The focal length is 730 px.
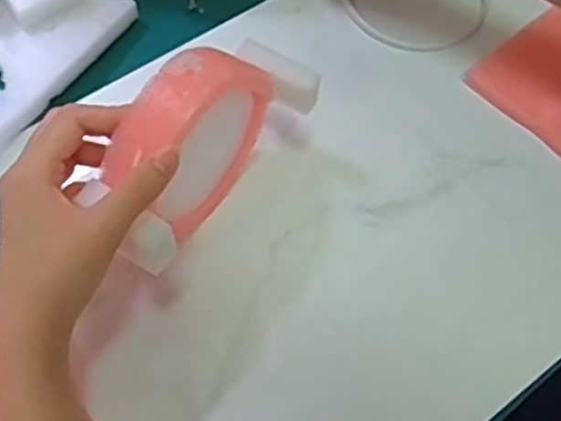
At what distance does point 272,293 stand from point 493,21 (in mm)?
238

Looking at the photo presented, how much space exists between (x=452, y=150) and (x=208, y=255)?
159 mm

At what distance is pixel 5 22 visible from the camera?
48.8 cm

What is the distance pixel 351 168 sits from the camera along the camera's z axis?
43.3 cm

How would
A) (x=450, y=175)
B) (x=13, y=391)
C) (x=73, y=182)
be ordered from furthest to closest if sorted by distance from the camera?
1. (x=450, y=175)
2. (x=73, y=182)
3. (x=13, y=391)

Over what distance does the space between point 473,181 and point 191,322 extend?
182 millimetres

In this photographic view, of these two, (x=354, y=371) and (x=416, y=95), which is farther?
(x=416, y=95)

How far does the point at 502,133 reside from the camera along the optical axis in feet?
1.444

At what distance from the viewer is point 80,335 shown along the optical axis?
391 millimetres

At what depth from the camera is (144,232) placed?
33.5 centimetres

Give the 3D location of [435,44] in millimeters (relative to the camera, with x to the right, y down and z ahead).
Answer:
(104, -111, 480)

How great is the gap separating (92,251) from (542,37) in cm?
31.2

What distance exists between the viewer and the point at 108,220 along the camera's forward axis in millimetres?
323

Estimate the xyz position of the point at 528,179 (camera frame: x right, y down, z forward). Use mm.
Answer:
(149, -19, 430)

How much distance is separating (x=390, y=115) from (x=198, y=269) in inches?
6.03

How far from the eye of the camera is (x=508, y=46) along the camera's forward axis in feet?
1.517

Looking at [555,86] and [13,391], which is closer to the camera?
[13,391]

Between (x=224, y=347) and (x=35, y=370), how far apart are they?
108 mm

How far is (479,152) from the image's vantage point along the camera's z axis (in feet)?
1.432

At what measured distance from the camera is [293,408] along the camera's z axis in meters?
0.384

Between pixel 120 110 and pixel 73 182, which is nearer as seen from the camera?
pixel 120 110

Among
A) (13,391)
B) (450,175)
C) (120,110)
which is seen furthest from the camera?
(450,175)

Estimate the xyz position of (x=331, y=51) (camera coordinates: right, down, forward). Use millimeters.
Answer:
(34, -105, 477)
